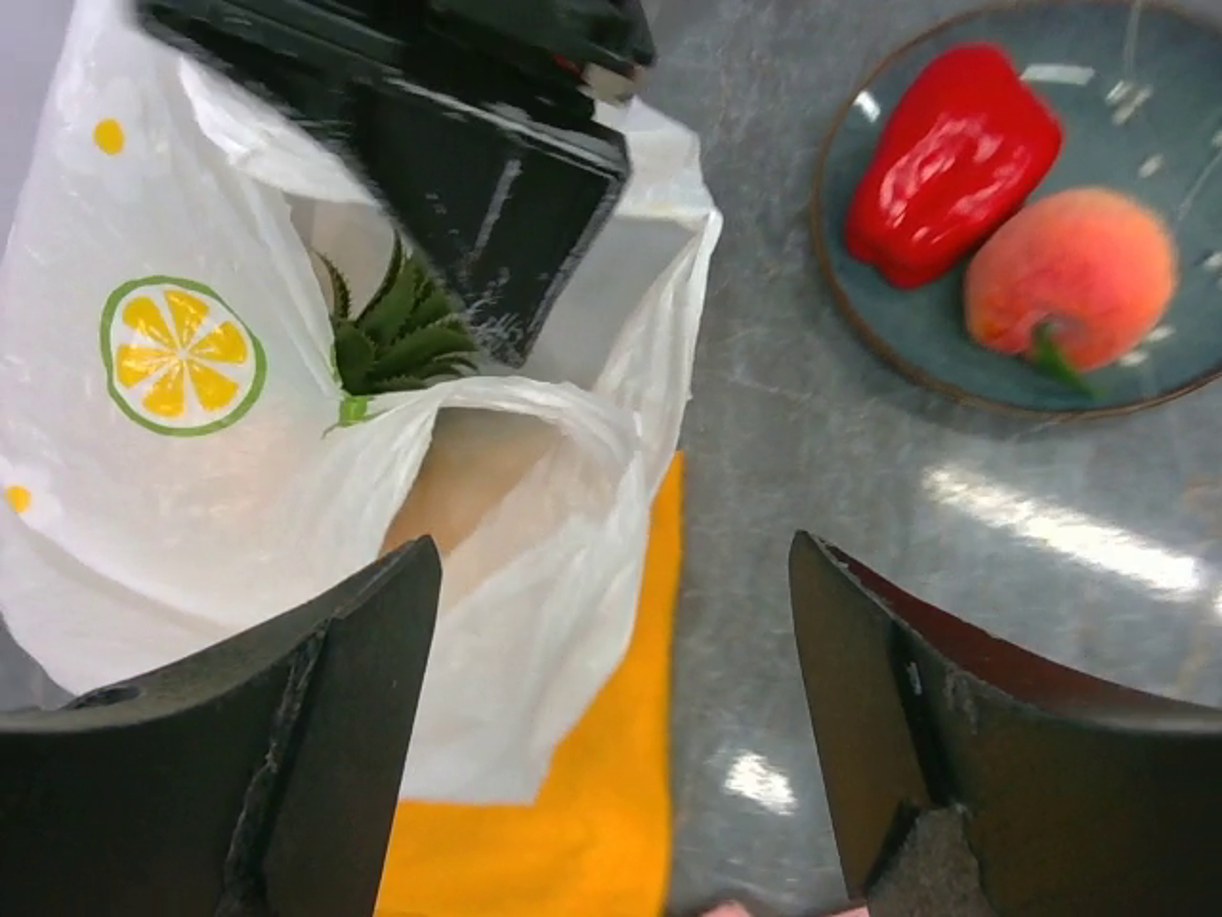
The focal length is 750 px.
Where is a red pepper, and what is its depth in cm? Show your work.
Position in the image: (969, 142)
Endpoints: (887, 120), (1008, 217)
Size in the image = √((1008 - 887)² + (217 - 120)²) = 155 px
Actual size ≈ 6.5 cm
Distance = focal length × actual size / size in the image = 750 × 6.5 / 155 = 31.5 cm
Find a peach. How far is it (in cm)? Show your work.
Position in the image: (1079, 262)
Endpoints: (1057, 343), (1090, 188)
Size in the image = √((1090 - 1057)² + (343 - 188)²) = 158 px
Actual size ≈ 6.0 cm
Distance = focal length × actual size / size in the image = 750 × 6.0 / 158 = 28.5 cm
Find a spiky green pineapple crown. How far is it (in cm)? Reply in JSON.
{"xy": [409, 342], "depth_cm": 34.3}
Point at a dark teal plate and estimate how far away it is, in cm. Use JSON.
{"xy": [1159, 157], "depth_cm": 34.4}
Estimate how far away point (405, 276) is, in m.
0.335
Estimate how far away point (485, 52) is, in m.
0.165
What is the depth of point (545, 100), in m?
0.169
